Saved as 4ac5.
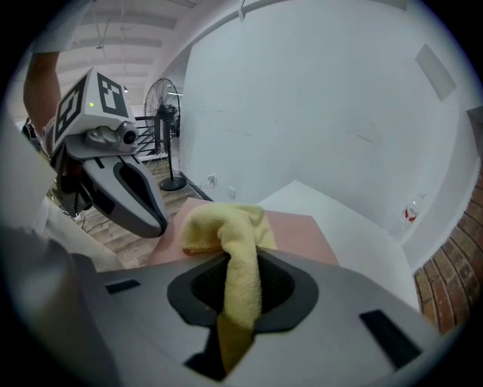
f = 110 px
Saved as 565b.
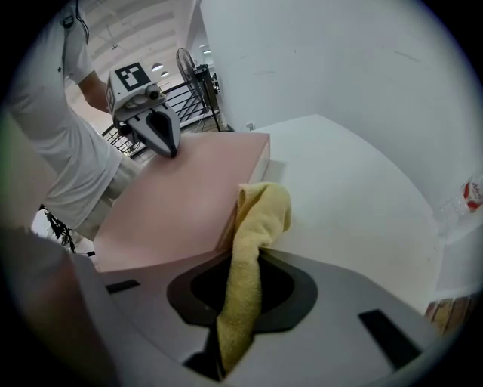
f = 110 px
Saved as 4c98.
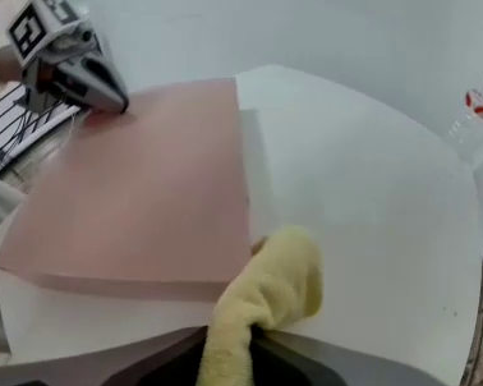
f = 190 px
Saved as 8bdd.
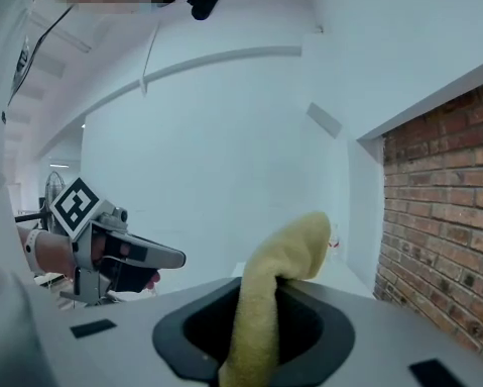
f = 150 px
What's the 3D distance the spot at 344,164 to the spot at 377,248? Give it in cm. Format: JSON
{"value_cm": 50}

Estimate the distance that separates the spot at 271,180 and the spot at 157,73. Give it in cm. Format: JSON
{"value_cm": 124}

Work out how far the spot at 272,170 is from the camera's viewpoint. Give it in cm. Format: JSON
{"value_cm": 89}

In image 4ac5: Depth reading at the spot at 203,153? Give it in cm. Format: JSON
{"value_cm": 121}

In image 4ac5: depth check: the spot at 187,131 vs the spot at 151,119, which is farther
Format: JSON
{"value": "spot at 151,119"}

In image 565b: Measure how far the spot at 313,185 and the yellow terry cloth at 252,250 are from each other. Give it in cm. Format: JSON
{"value_cm": 16}

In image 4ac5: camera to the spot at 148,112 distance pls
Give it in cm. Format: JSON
{"value_cm": 191}

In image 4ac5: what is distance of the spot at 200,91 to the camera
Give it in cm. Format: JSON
{"value_cm": 100}

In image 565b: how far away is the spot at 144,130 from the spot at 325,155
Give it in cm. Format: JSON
{"value_cm": 36}

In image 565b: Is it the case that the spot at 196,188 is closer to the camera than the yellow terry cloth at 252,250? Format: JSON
{"value": false}

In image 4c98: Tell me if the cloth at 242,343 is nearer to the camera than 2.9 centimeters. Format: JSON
{"value": false}

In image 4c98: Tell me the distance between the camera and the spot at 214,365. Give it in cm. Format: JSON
{"value_cm": 6}

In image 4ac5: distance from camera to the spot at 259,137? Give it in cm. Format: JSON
{"value_cm": 72}

